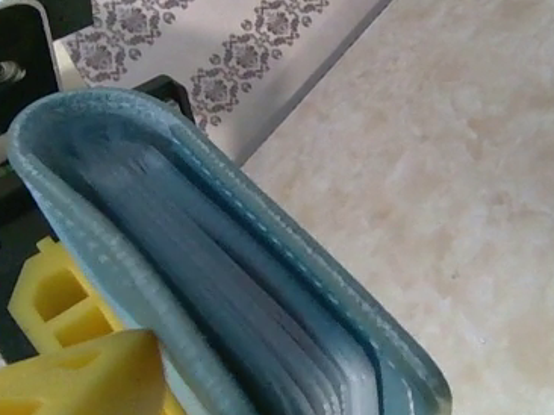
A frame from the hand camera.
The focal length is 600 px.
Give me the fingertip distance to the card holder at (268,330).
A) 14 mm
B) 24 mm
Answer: B
